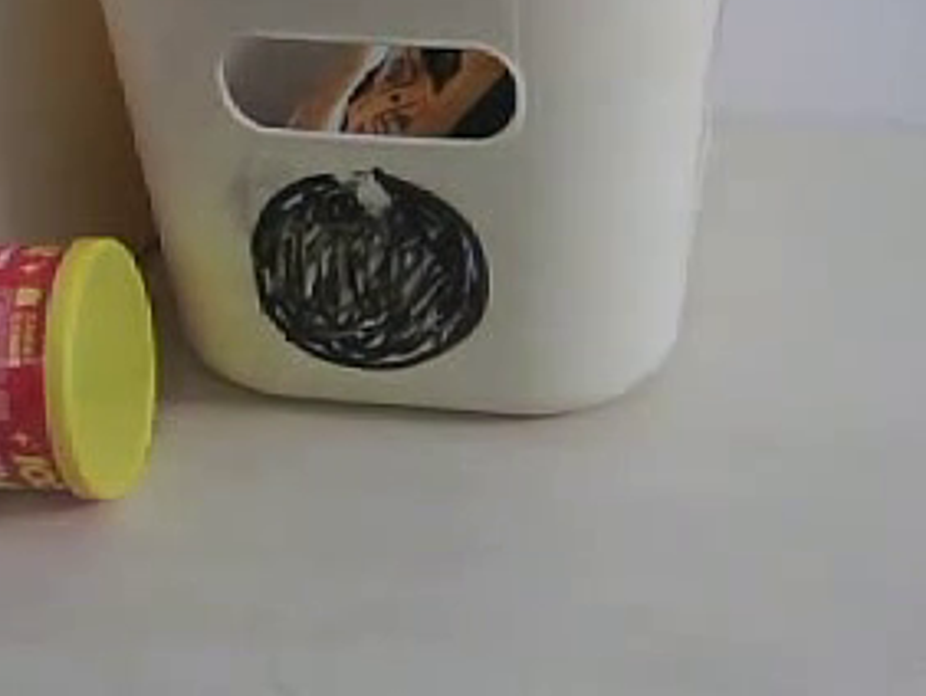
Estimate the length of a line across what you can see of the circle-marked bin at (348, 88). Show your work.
Physical span: about 15.9 cm
Opposite edges: (126, 88), (707, 88)
Apparent span = 707 - 126 = 581 px
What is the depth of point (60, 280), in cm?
42.4
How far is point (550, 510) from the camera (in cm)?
44.9
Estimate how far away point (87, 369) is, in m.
0.43
